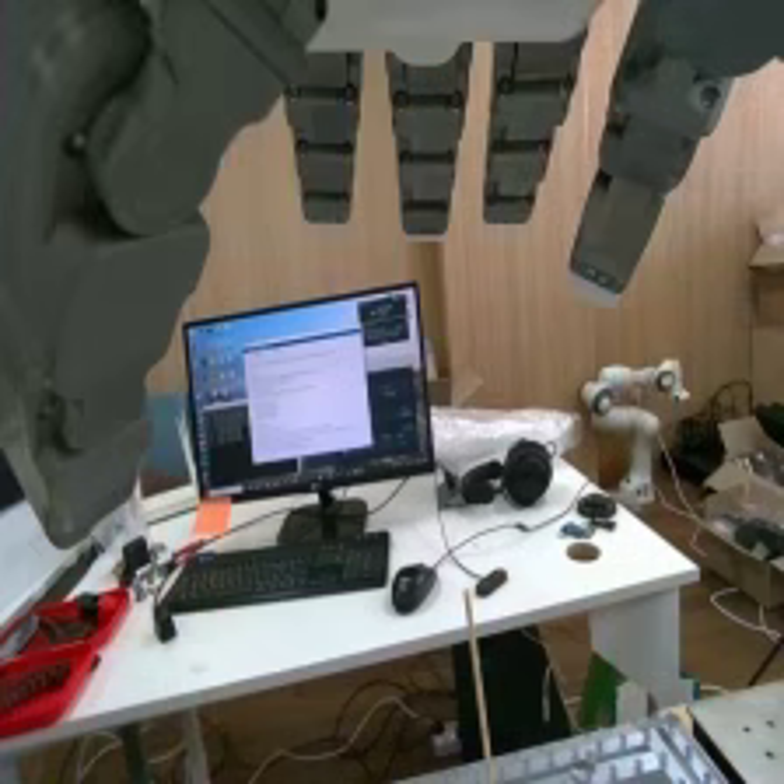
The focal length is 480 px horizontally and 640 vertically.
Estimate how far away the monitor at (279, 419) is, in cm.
108.7
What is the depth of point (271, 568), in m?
0.957
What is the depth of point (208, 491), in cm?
109.0
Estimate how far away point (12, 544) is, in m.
1.036
